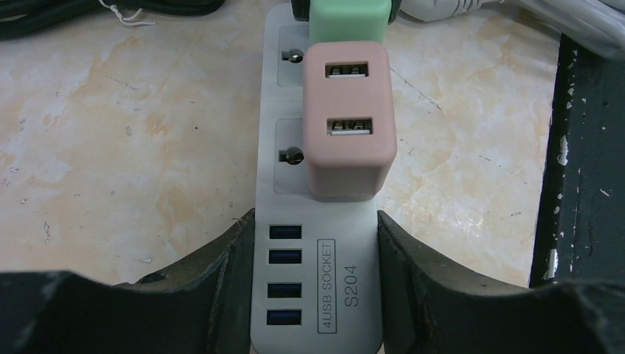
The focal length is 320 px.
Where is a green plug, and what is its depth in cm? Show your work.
Pixel: (346, 20)
Opposite edges: (309, 22), (388, 22)
Size in pixels = 388 - 309 = 79 px
Actual size ≈ 2.5 cm
Distance = focal length · actual size / size in pixels = 320 · 2.5 / 79 = 10.1 cm
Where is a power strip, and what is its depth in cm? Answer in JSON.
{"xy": [315, 287], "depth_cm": 11.7}
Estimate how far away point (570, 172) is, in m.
0.170
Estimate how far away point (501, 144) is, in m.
0.176
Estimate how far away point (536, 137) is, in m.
0.178
